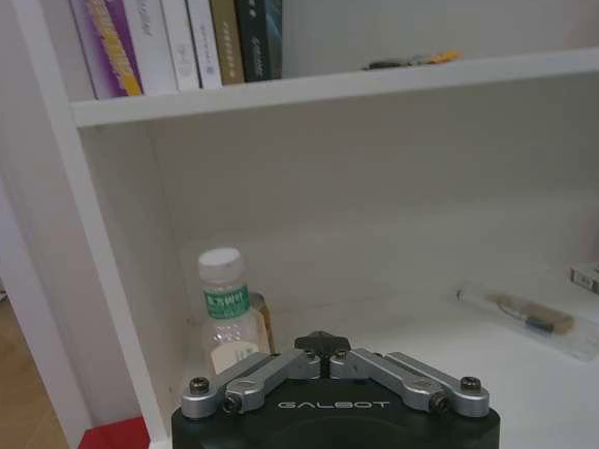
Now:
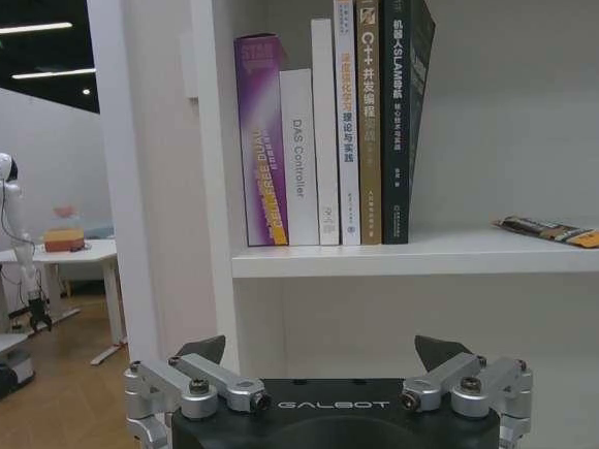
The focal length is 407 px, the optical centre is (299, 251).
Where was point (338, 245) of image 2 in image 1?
[198, 88]
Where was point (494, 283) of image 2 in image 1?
[370, 142]
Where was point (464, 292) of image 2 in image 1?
[343, 154]
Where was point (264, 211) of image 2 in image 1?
[108, 55]
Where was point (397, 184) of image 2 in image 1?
[253, 13]
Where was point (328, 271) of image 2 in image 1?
[186, 109]
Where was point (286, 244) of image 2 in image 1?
[141, 93]
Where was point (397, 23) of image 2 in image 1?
out of view
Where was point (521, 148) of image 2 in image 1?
out of view
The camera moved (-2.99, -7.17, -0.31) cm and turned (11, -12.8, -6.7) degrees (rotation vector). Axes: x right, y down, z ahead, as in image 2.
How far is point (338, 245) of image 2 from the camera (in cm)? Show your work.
Match in image 1: (198, 88)
Lens distortion: small
With the camera's turn undone = (198, 88) rotated by (-11, 12.8, 6.7) degrees = (308, 171)
Parallax in y = 171 - 245 = -74 px
Pixels from centre = 171 - 251 = -80 px
Depth = (focal length * move down - pixels from centre * move ahead) / parallax = (407 * (-7.17) - (-80) * (-0.31)) / (-74) = (-2918.19 - 24.8) / (-74) = -2942.99 / (-74) = 39.8 cm
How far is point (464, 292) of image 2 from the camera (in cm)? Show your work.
Match in image 1: (343, 154)
Lens distortion: small
With the camera's turn undone = (343, 154) rotated by (-11, 12.8, 6.7) degrees = (443, 242)
Parallax in y = 242 - 292 = -50 px
Pixels from centre = 242 - 251 = -9 px
Depth = (focal length * move down - pixels from centre * move ahead) / parallax = (407 * (-7.17) - (-9) * (-0.31)) / (-50) = (-2918.19 - 2.79) / (-50) = -2920.98 / (-50) = 58.4 cm
